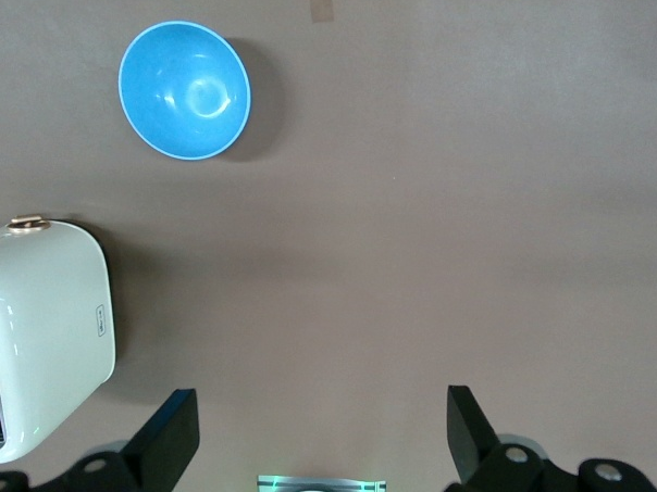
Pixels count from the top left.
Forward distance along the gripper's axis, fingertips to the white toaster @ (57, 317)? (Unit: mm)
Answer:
~269 mm.
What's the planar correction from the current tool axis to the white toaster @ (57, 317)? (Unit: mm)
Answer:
Left 298 mm / down 47 mm.
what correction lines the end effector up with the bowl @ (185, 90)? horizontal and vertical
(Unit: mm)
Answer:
Left 175 mm / up 197 mm.
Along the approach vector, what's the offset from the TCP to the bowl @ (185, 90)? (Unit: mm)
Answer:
~320 mm.
